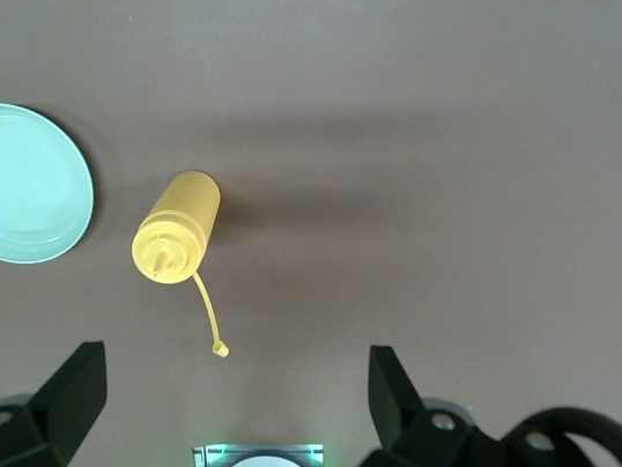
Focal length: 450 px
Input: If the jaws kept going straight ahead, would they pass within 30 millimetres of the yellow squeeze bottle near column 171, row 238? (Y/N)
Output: N
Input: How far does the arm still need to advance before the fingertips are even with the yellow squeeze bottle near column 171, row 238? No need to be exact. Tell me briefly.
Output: Approximately 220 millimetres.
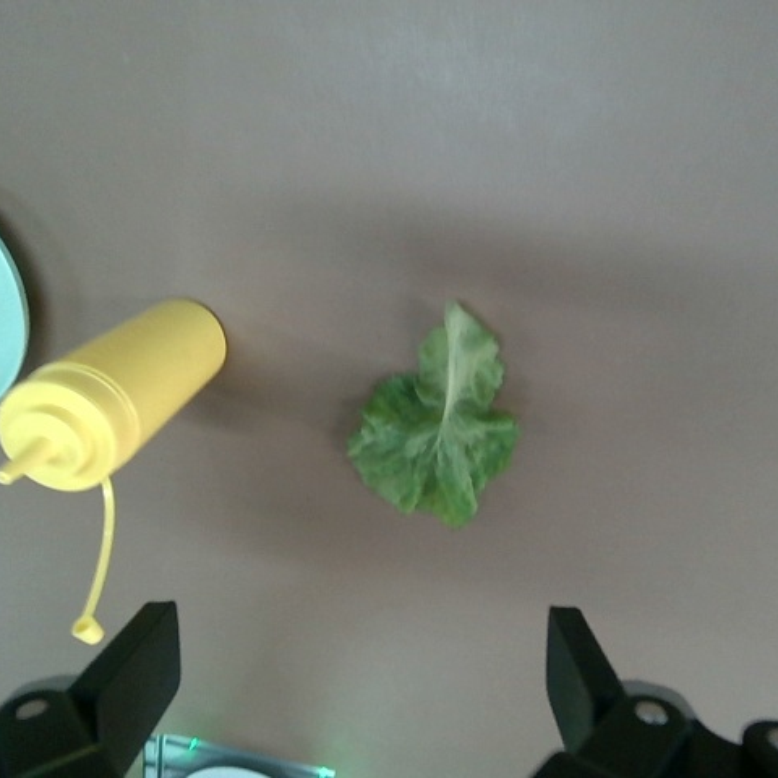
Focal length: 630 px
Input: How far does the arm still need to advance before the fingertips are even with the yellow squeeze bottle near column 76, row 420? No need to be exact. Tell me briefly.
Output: Approximately 149 millimetres.
